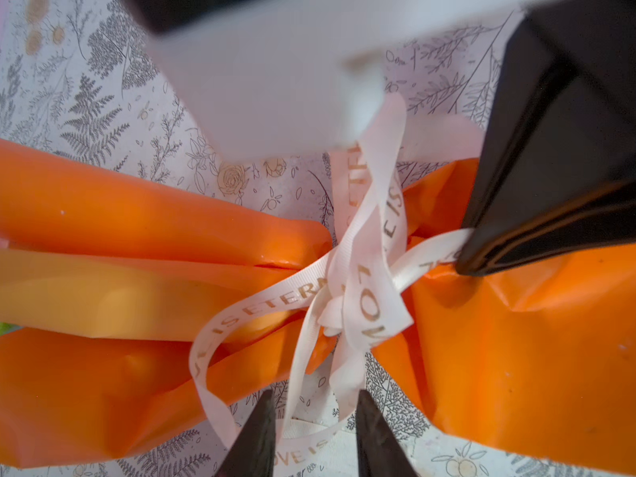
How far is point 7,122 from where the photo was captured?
0.312 m

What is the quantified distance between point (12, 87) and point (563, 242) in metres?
0.519

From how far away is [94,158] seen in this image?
0.887 ft

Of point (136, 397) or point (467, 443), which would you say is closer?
point (136, 397)

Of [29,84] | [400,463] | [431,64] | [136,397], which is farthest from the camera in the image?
[29,84]

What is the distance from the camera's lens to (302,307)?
5.19 inches

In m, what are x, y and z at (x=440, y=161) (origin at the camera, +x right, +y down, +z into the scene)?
(0.083, -0.048, 0.185)

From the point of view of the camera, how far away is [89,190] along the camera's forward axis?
0.113m

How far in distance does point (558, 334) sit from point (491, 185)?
0.071 meters

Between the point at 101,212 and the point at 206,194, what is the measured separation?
0.121 m

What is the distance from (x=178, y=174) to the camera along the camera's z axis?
24.1 centimetres

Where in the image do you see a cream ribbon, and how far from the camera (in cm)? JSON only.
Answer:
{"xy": [363, 289], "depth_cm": 8.0}

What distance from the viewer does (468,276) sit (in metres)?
0.114

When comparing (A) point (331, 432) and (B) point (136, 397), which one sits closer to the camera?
(B) point (136, 397)

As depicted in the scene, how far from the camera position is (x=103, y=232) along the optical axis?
113 millimetres

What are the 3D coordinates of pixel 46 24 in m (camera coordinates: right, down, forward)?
(-0.306, -0.225, 0.310)

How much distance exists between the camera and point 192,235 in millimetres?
122
